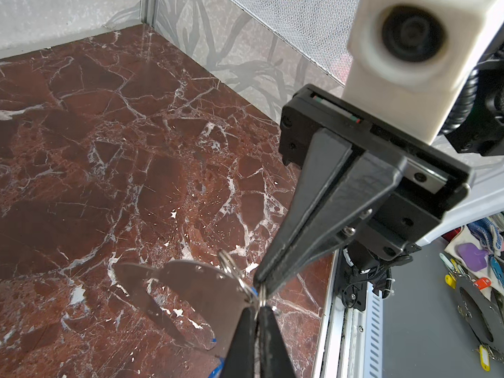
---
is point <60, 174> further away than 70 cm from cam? nope
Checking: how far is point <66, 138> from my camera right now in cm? 39.6
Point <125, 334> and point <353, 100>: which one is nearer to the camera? point <353, 100>
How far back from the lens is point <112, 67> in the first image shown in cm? 52.4
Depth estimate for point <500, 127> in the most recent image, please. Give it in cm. 16.3
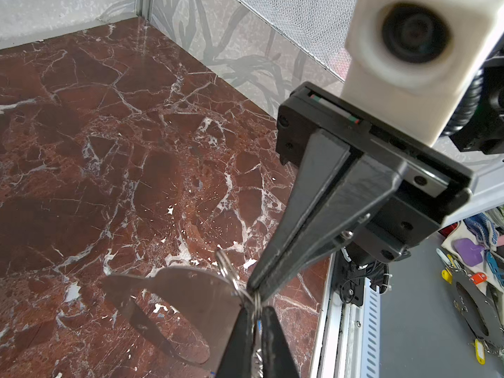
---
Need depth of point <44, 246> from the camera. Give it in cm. 30.6
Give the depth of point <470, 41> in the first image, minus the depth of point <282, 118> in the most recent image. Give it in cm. -8.0
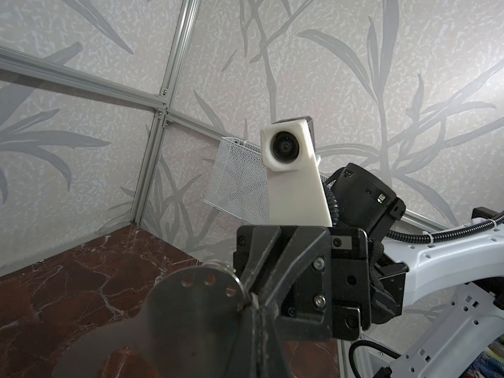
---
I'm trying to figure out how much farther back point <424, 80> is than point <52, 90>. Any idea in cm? 10.0
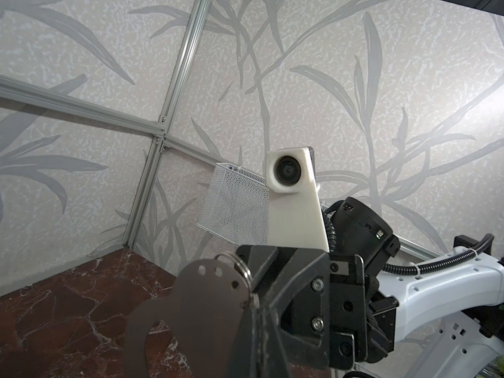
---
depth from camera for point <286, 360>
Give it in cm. 6.8
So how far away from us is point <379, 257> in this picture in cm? 23.9
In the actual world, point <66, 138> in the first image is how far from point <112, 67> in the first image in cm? 21.5
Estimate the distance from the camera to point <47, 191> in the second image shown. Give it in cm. 33.9
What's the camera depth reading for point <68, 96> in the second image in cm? 42.9
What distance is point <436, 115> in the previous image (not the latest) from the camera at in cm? 58.1
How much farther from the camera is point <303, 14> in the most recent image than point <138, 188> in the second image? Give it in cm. 27.4
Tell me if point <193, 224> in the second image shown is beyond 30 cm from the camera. yep
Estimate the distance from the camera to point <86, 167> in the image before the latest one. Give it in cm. 61.5
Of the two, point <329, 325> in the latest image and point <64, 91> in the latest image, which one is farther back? point <64, 91> in the latest image
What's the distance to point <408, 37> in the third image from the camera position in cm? 57.3
